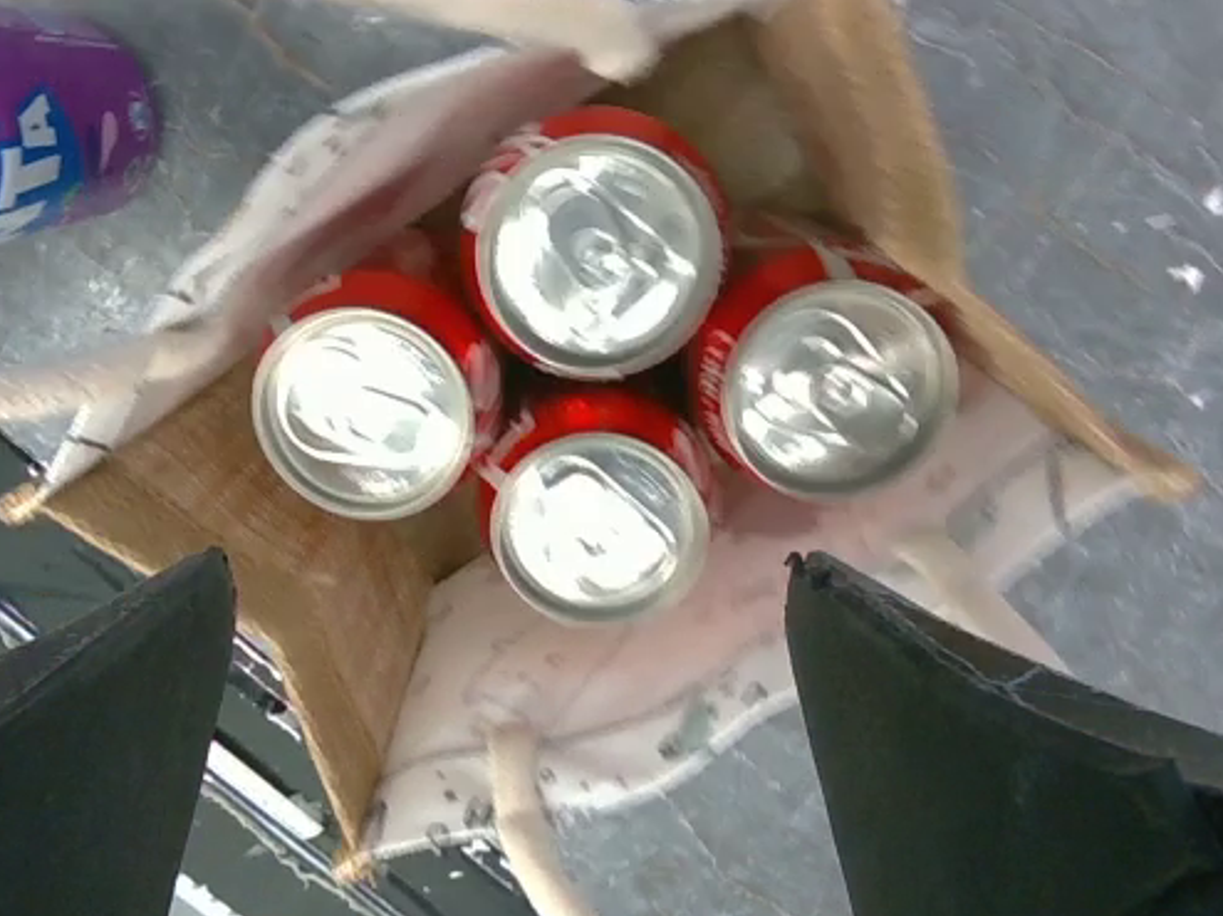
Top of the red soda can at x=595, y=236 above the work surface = 12 centimetres
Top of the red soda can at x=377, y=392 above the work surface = 12 centimetres
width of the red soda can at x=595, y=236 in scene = 6 centimetres
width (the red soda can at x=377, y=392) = 6 centimetres
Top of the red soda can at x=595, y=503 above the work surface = 12 centimetres
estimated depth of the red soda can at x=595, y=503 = 24 centimetres
